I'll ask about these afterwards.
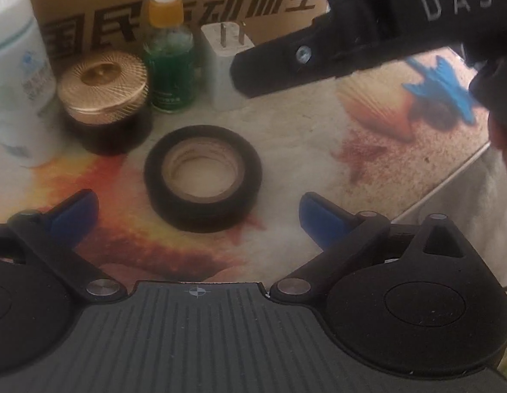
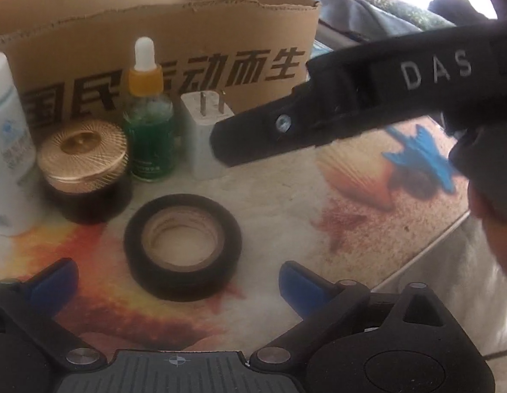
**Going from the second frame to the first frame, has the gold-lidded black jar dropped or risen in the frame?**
Risen.

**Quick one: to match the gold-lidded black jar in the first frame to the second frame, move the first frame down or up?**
Down.

